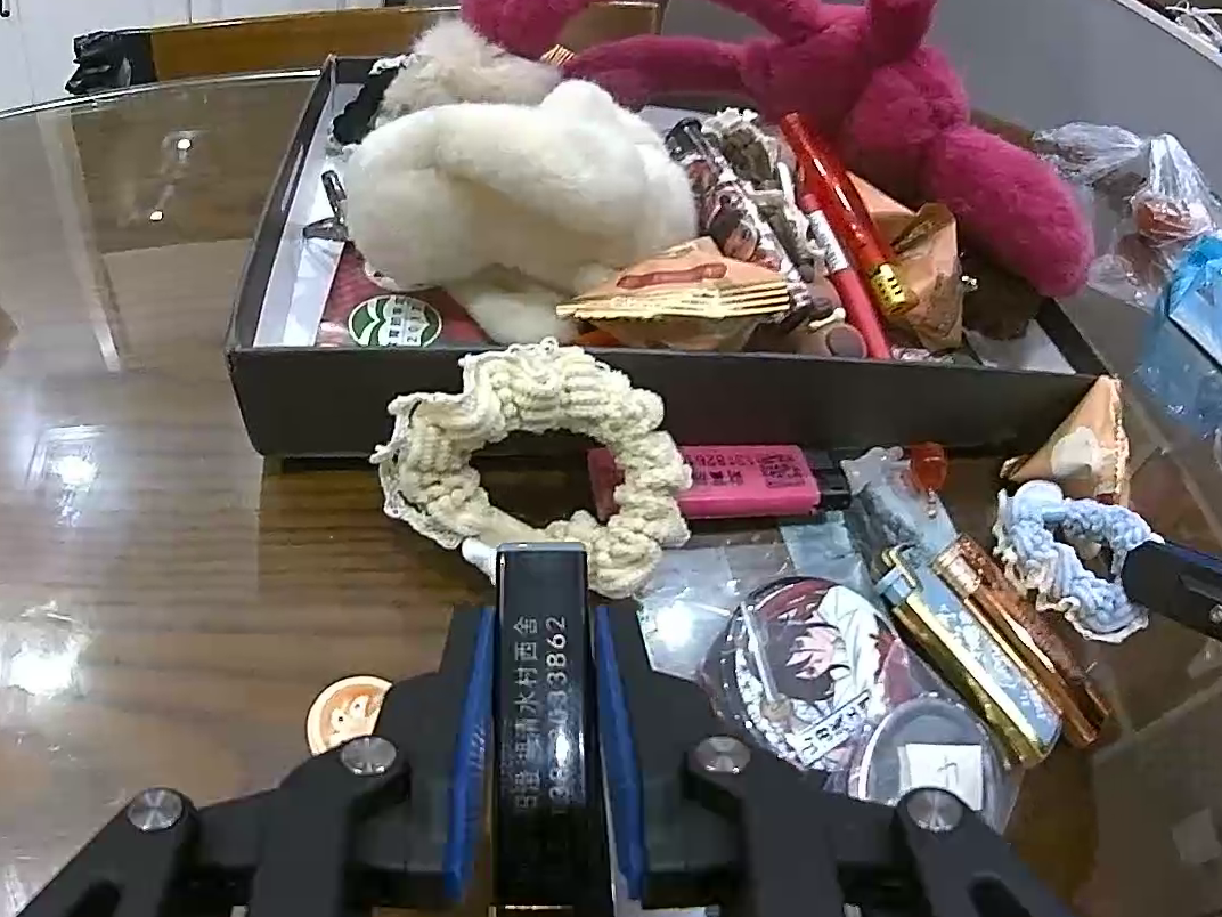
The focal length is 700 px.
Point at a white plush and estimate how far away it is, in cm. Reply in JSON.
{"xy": [515, 208], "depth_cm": 17.7}
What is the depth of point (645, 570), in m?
0.16
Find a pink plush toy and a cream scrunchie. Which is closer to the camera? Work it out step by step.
Pink plush toy: pixel (857, 69), depth: about 22.6 cm
Cream scrunchie: pixel (528, 388), depth: about 14.8 cm
Depths: 14.8 < 22.6
Closer to the camera: cream scrunchie
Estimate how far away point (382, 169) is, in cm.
18.2
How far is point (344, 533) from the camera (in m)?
0.18
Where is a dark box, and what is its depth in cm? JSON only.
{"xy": [307, 403], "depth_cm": 16.6}
